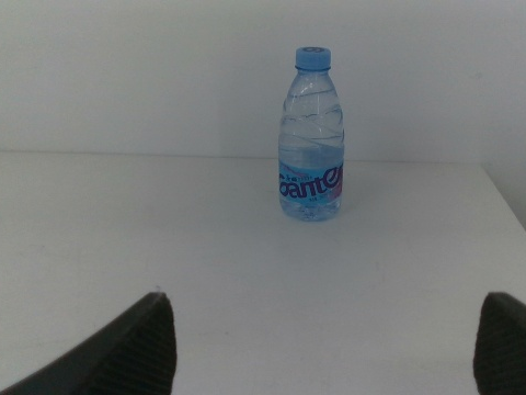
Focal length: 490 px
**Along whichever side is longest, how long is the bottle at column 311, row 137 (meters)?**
0.169 meters

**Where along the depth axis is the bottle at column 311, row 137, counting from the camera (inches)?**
18.7 inches

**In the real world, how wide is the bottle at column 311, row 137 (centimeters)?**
6.3 centimeters

